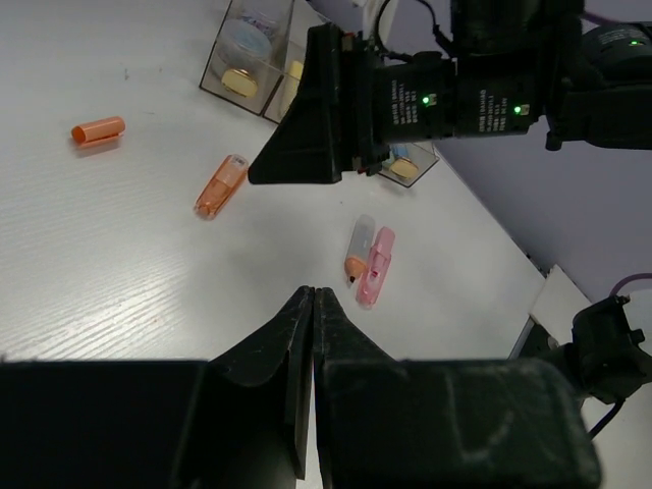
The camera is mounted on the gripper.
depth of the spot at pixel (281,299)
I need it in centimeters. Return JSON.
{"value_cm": 36.4}
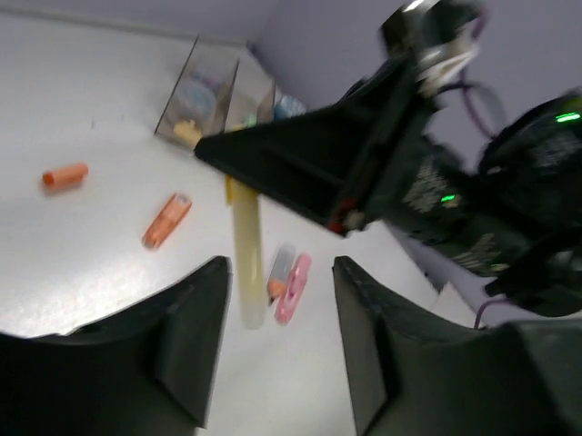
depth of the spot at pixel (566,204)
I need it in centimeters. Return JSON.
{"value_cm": 18.4}
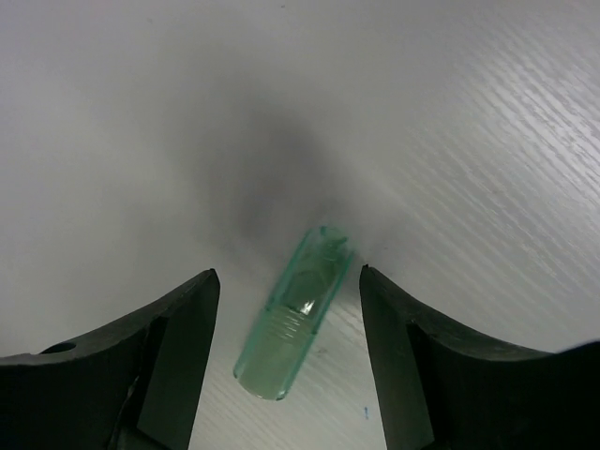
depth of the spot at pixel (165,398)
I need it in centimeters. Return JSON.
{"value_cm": 9.2}
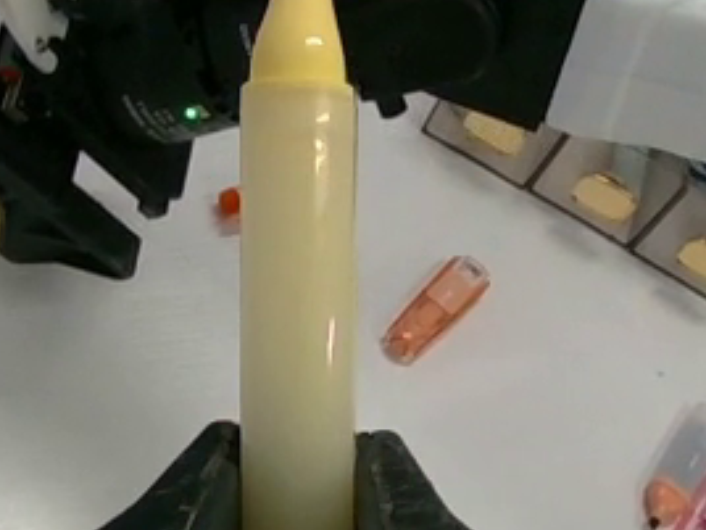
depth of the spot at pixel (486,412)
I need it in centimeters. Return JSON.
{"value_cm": 54.2}
